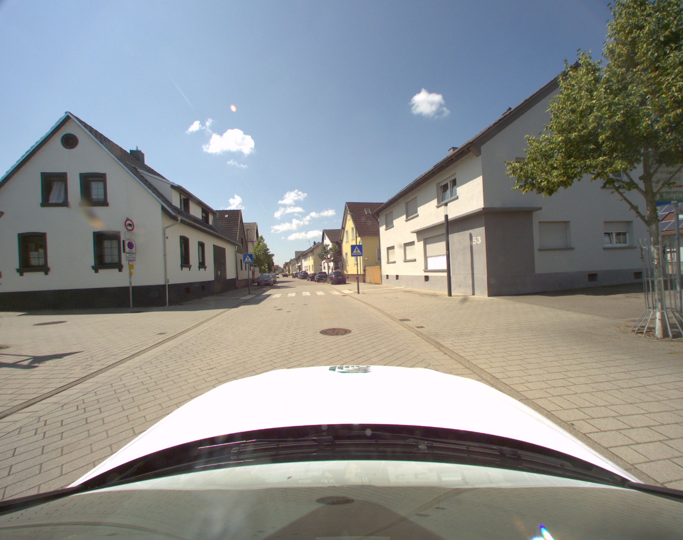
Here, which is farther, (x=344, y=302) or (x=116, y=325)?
(x=344, y=302)

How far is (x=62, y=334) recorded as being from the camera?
707 cm

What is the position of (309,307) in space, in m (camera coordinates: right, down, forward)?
(-1.57, 1.62, 10.83)

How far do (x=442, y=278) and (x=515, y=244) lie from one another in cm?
402

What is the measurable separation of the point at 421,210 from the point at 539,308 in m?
9.73

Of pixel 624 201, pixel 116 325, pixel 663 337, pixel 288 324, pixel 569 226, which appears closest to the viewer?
pixel 663 337

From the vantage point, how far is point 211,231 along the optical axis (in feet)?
57.6

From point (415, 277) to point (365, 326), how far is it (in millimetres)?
11761

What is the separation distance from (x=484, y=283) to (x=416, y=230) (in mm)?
6023

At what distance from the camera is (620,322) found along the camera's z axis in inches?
234

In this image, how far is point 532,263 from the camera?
1160cm

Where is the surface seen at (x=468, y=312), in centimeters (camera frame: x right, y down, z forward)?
(383, 136, 801)

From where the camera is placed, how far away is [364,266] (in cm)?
2855

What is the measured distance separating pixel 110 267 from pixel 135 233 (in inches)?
78.5

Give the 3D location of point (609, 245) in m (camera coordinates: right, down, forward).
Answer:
(12.94, -1.12, 12.57)

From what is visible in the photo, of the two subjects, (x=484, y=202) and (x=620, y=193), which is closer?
(x=620, y=193)

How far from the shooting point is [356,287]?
22200 millimetres

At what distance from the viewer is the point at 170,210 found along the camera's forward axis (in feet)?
41.4

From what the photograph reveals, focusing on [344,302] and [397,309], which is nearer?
[397,309]

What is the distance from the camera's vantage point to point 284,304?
40.0ft

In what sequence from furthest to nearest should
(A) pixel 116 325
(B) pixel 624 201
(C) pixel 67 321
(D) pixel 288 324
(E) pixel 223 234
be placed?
(E) pixel 223 234, (C) pixel 67 321, (A) pixel 116 325, (D) pixel 288 324, (B) pixel 624 201

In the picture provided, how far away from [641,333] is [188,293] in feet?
61.1

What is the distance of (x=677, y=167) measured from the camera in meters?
5.18
